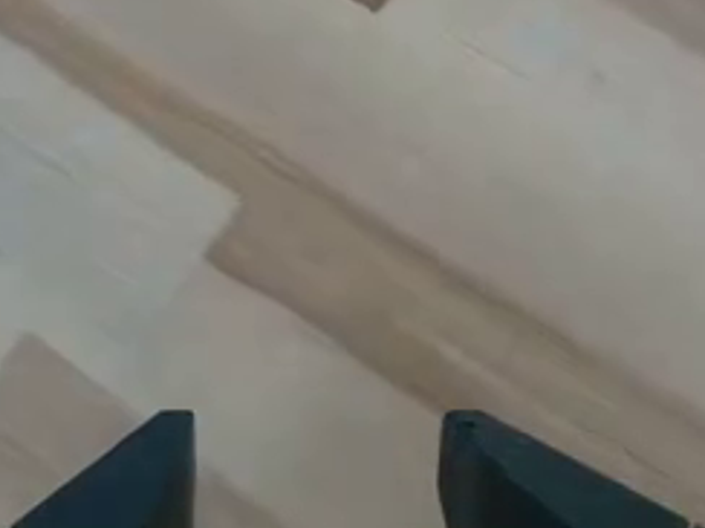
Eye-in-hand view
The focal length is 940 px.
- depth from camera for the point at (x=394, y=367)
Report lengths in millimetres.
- approx. 169 millimeters
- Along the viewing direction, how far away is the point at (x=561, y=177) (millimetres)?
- approx. 174 millimeters
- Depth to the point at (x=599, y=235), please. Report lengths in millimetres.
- approx. 172 millimeters
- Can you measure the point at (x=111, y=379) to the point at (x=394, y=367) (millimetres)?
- approx. 52 millimeters
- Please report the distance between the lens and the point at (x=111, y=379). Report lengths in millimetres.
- approx. 171 millimeters
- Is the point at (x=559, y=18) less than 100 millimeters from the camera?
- no
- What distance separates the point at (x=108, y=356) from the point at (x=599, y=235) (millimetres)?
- approx. 92 millimeters
